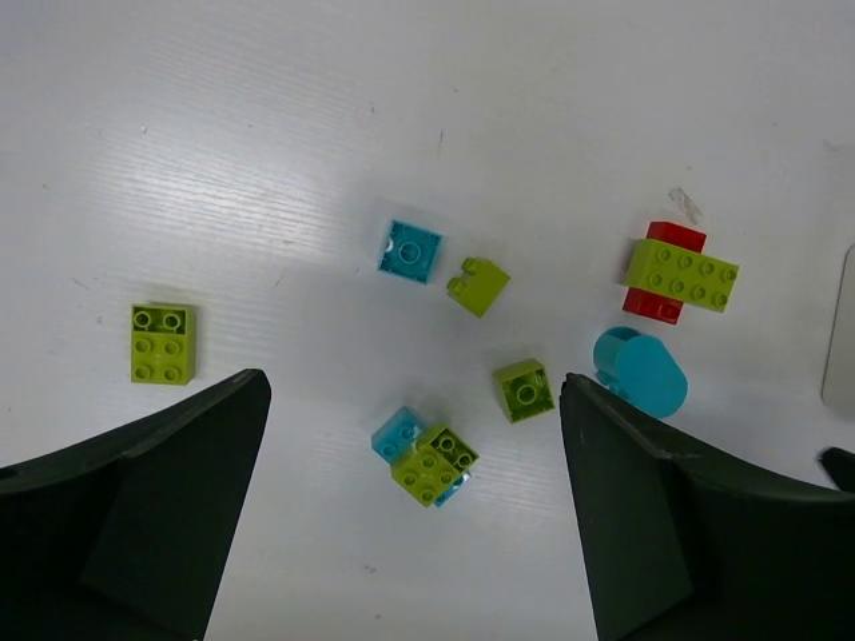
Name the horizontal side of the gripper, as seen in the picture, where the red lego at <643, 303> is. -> Right.
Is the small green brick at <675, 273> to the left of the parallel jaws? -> No.
